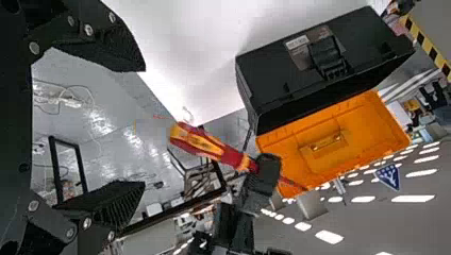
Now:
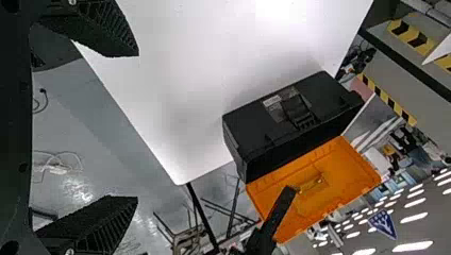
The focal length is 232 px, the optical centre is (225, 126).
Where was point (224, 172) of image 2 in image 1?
[237, 116]
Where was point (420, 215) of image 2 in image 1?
[429, 171]
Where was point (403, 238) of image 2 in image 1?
[405, 191]
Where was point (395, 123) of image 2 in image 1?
[428, 77]
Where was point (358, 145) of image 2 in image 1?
[381, 98]
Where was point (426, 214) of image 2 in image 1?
[434, 170]
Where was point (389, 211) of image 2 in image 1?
[397, 165]
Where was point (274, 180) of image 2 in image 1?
[288, 133]
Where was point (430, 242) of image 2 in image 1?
[431, 196]
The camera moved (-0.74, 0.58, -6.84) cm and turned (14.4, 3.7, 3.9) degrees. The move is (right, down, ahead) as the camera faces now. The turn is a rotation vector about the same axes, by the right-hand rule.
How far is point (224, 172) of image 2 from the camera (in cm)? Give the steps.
Same point in image 1: (237, 116)
Lens distortion: small
With the camera's turn undone = (237, 116) rotated by (-14.4, -3.7, -3.9) degrees = (223, 175)
Disparity in y = 175 - 172 = 3 px, too small to triangulate
Estimated depth: about 320.9 cm
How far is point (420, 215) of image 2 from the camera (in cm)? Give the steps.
Same point in image 1: (429, 171)
Lens distortion: small
With the camera's turn undone = (429, 171) rotated by (-14.4, -3.7, -3.9) degrees = (422, 217)
Disparity in x = 422 - 420 = 2 px, too small to triangulate
Estimated depth: about 591.2 cm
